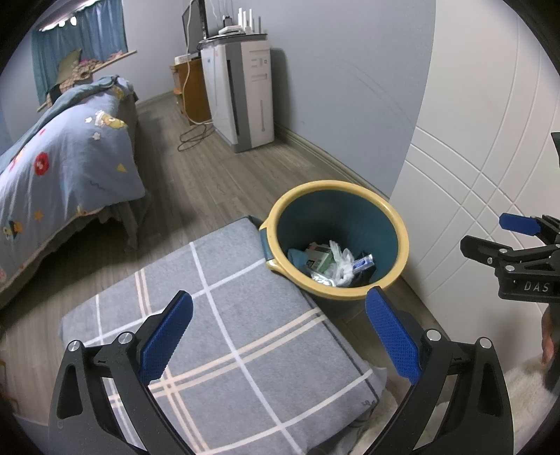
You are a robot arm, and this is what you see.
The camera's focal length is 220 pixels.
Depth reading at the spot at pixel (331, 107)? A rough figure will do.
0.71m

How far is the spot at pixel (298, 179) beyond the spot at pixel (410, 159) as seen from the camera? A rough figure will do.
0.47m

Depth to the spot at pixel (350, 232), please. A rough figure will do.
0.53m

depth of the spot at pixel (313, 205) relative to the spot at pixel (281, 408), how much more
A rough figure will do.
0.26m

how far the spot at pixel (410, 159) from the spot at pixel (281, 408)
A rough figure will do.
0.54m

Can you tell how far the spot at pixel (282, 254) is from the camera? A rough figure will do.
0.34m

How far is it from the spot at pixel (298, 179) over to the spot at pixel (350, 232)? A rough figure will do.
0.43m

